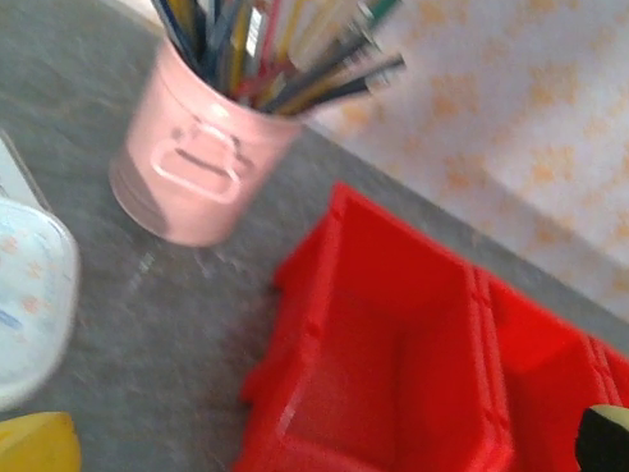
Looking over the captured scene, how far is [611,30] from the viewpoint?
44.8cm

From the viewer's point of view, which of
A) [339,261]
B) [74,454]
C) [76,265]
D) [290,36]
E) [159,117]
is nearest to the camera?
[74,454]

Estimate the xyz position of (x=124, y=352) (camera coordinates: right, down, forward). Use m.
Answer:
(-0.101, 0.062, 0.266)

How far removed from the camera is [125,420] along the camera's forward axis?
24.5cm

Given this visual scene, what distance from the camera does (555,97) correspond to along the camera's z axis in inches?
19.52

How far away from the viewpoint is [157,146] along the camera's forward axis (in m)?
0.283

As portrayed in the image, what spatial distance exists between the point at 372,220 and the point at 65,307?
191 mm

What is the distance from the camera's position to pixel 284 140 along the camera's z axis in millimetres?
289

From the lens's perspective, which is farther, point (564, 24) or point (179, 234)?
point (564, 24)

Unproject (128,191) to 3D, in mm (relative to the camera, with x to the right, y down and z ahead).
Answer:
(-116, -28, 315)

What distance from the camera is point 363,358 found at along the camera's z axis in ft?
1.150

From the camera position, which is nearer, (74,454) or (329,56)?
(74,454)

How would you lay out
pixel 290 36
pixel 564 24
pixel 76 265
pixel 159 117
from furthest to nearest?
pixel 564 24 > pixel 290 36 > pixel 159 117 > pixel 76 265

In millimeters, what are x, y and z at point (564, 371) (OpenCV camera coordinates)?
(192, 104, 378)

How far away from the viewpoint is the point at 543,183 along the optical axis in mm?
563

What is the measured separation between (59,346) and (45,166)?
0.481 ft

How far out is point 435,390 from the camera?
12.21 inches

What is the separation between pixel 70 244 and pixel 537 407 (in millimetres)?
349

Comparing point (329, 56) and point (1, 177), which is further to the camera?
point (1, 177)

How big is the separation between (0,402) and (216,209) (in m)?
0.156

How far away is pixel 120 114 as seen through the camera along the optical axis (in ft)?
1.241

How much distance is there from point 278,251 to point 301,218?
0.163 feet

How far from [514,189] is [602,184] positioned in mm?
95
